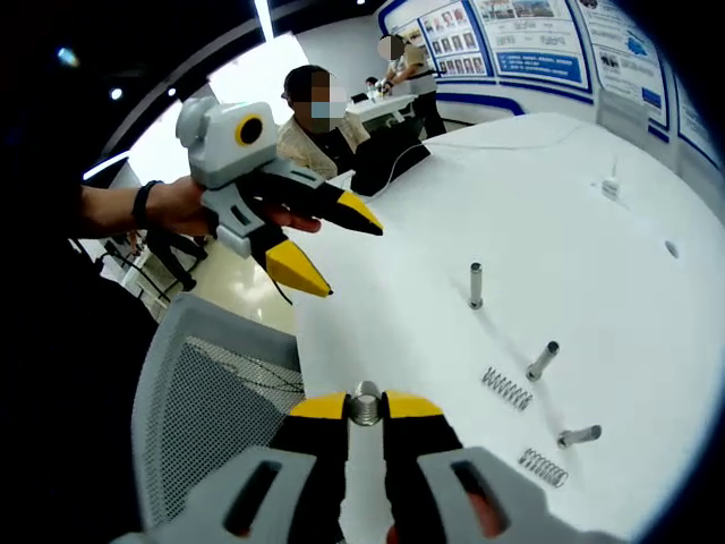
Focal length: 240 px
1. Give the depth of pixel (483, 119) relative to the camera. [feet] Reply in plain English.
The camera is separated from pixel (483, 119) by 7.4 ft.
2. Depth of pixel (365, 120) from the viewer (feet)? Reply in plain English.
Pixel (365, 120) lies at roughly 5.2 ft from the camera.
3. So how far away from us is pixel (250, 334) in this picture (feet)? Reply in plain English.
The camera is separated from pixel (250, 334) by 0.8 ft.
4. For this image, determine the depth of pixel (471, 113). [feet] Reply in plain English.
The estimated depth of pixel (471, 113) from the camera is 7.8 ft.
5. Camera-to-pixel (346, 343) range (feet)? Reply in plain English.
The photo places pixel (346, 343) at a depth of 0.9 ft.
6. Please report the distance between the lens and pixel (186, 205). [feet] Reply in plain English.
The camera depth at pixel (186, 205) is 0.5 ft.
